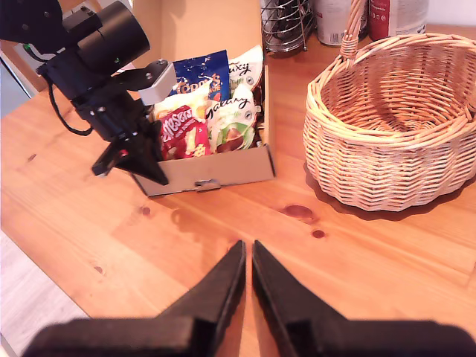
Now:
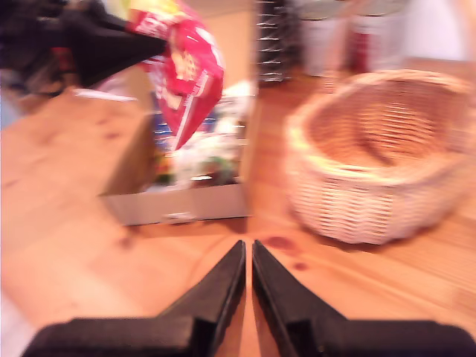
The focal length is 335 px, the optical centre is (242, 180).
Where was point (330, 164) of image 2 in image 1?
[350, 130]
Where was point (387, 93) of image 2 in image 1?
[408, 58]
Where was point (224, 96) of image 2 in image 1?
[238, 63]
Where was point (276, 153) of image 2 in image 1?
[295, 124]
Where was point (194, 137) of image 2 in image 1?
[212, 105]
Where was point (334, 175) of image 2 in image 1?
[353, 140]
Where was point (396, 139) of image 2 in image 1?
[417, 107]
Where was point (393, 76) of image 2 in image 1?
[414, 40]
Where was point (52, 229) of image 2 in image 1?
[76, 199]
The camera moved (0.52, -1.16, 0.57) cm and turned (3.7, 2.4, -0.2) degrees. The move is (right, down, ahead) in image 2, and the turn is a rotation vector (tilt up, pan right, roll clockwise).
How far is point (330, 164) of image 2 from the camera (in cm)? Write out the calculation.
Match in image 1: (350, 130)
Lens distortion: small
With the camera's turn undone = (350, 130) rotated by (-3.7, -2.4, 0.2) degrees = (334, 153)
Shift in y = 153 - 164 = -11 px
Pixels from centre = 153 - 180 = -27 px
Depth = (focal length × move down - pixels from centre × move ahead) / shift = (335 × (-1.16) - (-27) × 0.57) / (-11) = (-388.6 - (-15.39)) / (-11) = -373.21 / (-11) = 33.9 cm
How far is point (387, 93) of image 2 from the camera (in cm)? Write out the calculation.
Match in image 1: (408, 58)
Lens distortion: small
With the camera's turn undone = (408, 58) rotated by (-3.7, -2.4, 0.2) degrees = (388, 85)
Shift in y = 85 - 93 = -8 px, too small to triangulate
Depth ≈ 44.4 cm
